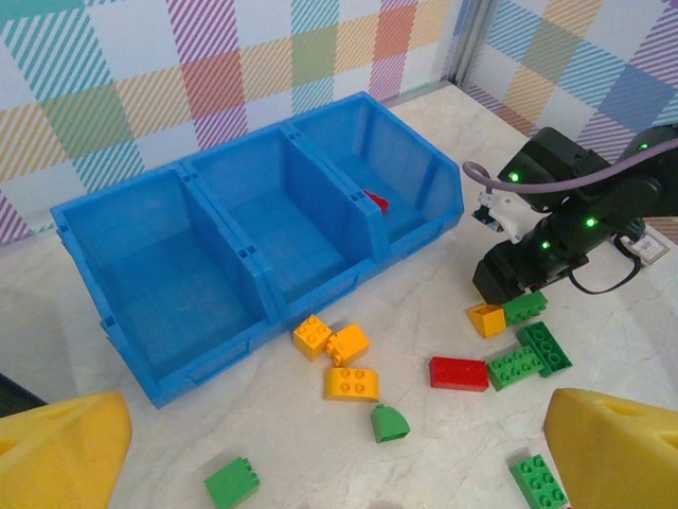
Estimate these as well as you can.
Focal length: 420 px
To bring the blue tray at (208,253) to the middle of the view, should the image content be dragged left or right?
Right

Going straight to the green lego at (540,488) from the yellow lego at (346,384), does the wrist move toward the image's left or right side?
Right

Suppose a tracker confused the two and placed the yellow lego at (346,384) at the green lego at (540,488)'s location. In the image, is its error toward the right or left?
Right

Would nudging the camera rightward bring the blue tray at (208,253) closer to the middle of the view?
No

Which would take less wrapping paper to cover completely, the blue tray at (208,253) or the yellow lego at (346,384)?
The yellow lego

